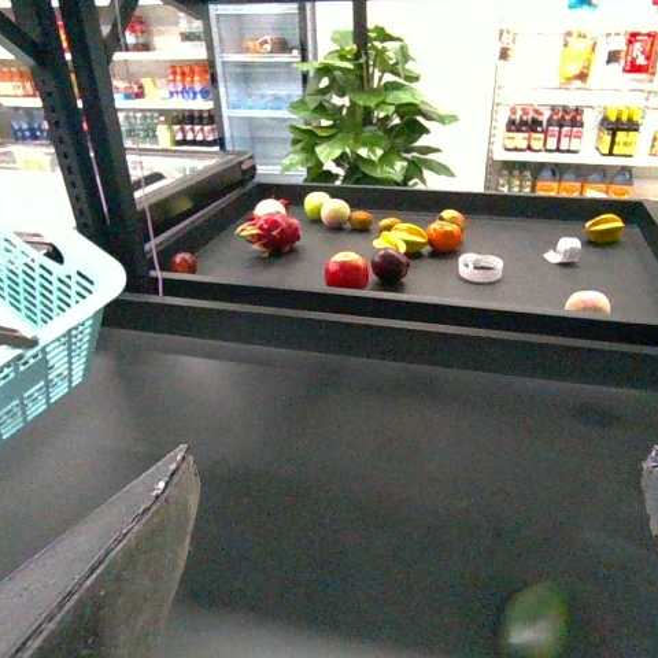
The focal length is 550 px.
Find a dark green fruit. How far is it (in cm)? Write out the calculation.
Pixel: (536, 618)
Edge pixels: (501, 618), (570, 618)
Size in pixels = 570 - 501 = 69 px
True size ≈ 6.2 cm
Distance = focal length × true size / size in pixels = 550 × 6.2 / 69 = 49.4 cm
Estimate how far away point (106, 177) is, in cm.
96.4
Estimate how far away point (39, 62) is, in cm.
83.8
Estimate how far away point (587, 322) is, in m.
0.893
